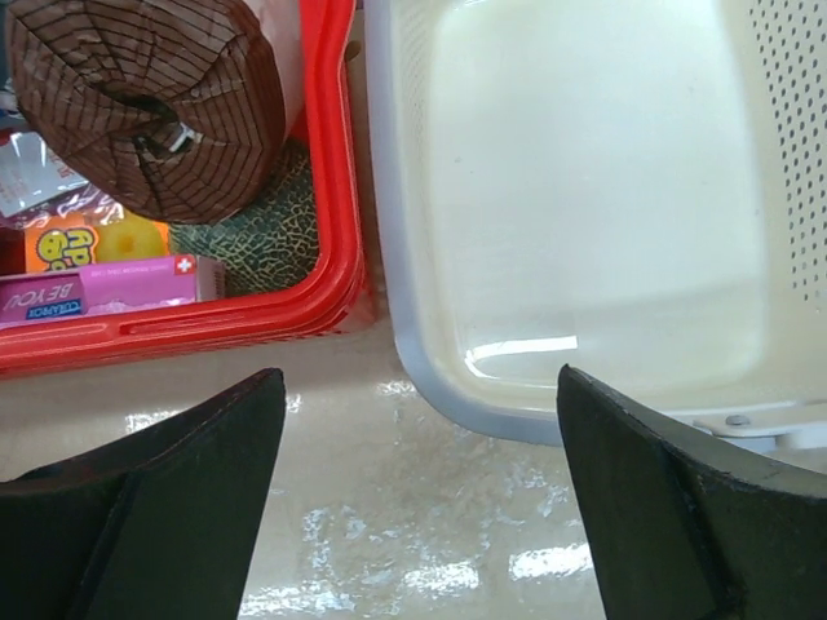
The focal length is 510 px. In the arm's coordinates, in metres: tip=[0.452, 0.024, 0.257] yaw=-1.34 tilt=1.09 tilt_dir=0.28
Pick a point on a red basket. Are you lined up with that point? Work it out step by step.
Red basket: at (331, 302)
Spot straight below the gripper: (431, 390)
Offset right in the picture ≈ -0.027 m
Offset up in the picture ≈ 0.023 m
Picture right, in the arm's axes = (cos(yaw), sin(yaw)) = (cos(-1.34), sin(-1.34)) = (0.229, -0.973)
Picture up, in the arm's axes = (-sin(yaw), cos(yaw)) = (0.973, 0.229)
Move = offset right × picture right + offset up × picture up = -0.027 × (0.229, -0.973) + 0.023 × (0.973, 0.229) = (0.016, 0.032) m
Target = tip + move = (0.452, 0.024) + (0.016, 0.032) = (0.468, 0.056) m
Length of the move = √(0.016² + 0.032²) = 0.036 m
Lined up (within 0.02 m)? 0.036 ≥ 0.02, so no
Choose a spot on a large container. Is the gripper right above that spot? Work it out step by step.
Large container: at (601, 186)
Spot straight below the gripper: (431, 390)
Offset right in the picture ≈ 0.118 m
Offset up in the picture ≈ 0.169 m
Picture right, in the arm's axes = (cos(yaw), sin(yaw)) = (cos(-1.34), sin(-1.34)) = (0.229, -0.973)
Picture up, in the arm's axes = (-sin(yaw), cos(yaw)) = (0.973, 0.229)
Move = offset right × picture right + offset up × picture up = 0.118 × (0.229, -0.973) + 0.169 × (0.973, 0.229) = (0.191, -0.076) m
Target = tip + move = (0.452, 0.024) + (0.191, -0.076) = (0.643, -0.052) m
Length of the move = √(0.191² + (-0.076)²) = 0.206 m
Lined up (within 0.02 m)? 0.206 ≥ 0.02, so no
